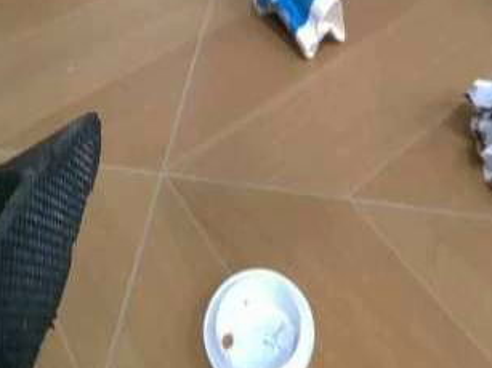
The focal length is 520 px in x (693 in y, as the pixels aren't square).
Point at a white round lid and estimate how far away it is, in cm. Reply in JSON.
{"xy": [260, 325], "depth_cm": 45.3}
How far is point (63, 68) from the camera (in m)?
0.668
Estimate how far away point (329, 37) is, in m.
0.717
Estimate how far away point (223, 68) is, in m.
0.675
